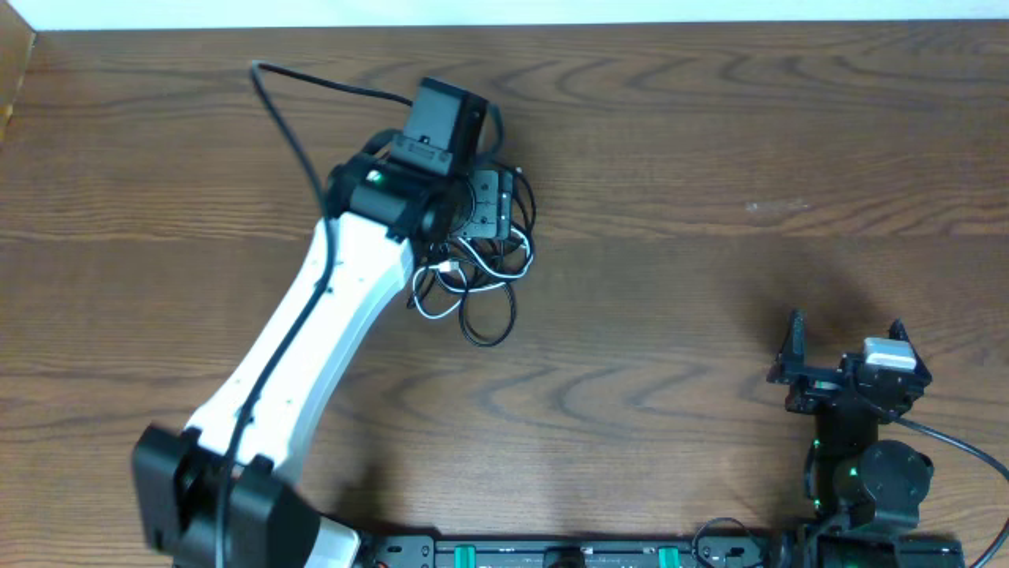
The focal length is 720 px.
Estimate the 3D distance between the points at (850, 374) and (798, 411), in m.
0.072
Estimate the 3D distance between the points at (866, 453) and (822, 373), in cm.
11.3
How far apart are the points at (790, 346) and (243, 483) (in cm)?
53.2
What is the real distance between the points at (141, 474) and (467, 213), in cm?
34.8
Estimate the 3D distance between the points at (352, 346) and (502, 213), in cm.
26.0
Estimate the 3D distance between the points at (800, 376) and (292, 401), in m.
0.500
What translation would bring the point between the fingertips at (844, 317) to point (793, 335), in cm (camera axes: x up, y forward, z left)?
-1.6, -2.6, 6.3
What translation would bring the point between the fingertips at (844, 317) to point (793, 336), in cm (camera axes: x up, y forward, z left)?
-1.8, -2.7, 6.4
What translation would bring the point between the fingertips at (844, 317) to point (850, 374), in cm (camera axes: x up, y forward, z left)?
-5.1, -6.1, 2.3
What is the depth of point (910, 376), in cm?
68.9
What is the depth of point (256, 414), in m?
0.425
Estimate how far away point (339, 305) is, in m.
0.464
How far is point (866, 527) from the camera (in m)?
0.592
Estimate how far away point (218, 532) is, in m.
0.446
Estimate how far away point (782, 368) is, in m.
0.699
